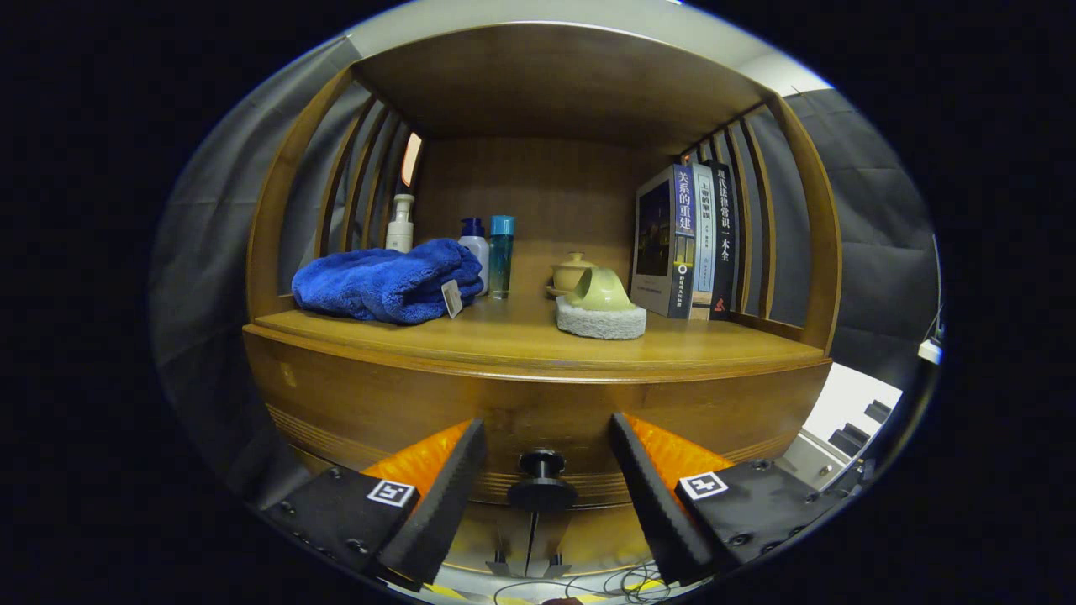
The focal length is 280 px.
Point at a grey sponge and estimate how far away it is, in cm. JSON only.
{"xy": [599, 324], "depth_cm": 21.4}
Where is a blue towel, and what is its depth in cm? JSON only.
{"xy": [379, 284], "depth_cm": 19.0}
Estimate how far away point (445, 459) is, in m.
0.10
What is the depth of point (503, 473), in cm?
14.7
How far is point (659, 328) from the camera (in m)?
0.27
